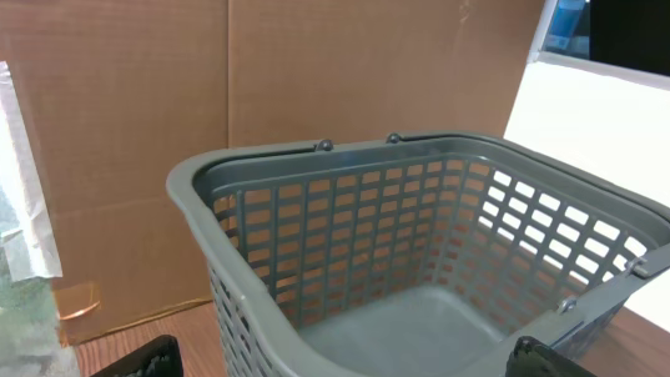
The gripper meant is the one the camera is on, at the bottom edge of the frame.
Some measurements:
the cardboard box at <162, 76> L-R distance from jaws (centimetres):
18.6 to the left
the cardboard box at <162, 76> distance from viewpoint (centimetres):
41.5
